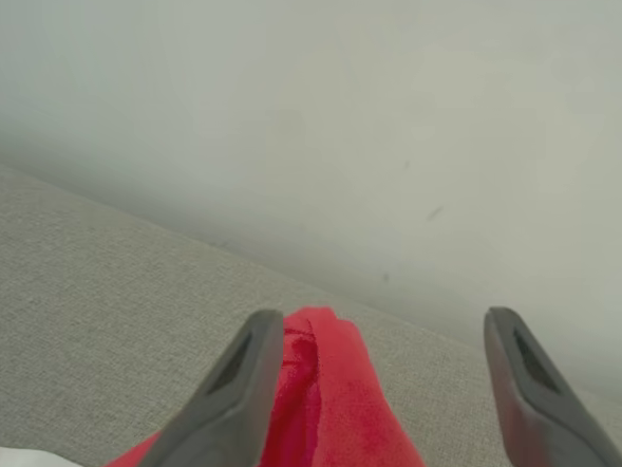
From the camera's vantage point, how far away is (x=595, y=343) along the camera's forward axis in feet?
1.350

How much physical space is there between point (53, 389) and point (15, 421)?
0.018m

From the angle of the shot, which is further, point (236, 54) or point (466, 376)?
point (236, 54)

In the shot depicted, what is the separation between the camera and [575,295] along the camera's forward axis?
0.393m

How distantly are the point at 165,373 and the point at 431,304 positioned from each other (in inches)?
10.62

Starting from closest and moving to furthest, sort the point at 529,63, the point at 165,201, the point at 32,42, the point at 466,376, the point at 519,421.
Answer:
1. the point at 519,421
2. the point at 466,376
3. the point at 529,63
4. the point at 32,42
5. the point at 165,201

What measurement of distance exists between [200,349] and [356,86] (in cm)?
20.7

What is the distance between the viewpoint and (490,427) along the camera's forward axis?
10.16 inches

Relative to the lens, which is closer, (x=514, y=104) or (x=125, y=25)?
(x=514, y=104)

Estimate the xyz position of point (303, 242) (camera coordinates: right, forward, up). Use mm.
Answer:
(-5, 466, -8)

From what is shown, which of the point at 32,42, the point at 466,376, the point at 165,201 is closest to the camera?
the point at 466,376

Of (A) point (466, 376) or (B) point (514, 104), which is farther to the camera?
(B) point (514, 104)

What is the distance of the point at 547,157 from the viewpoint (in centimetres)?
34.1

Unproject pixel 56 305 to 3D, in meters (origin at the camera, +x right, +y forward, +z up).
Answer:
(-0.121, 0.269, -0.035)

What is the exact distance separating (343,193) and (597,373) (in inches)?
11.03

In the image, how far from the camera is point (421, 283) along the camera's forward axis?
445 mm

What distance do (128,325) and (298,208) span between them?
0.206 meters

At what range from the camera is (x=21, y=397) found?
0.230m

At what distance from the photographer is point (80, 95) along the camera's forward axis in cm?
45.6

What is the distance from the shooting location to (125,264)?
0.301 m

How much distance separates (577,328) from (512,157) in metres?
0.170

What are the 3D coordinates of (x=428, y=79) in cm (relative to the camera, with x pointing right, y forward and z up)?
(7.8, 34.3, 10.2)

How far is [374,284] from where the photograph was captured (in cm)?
46.6
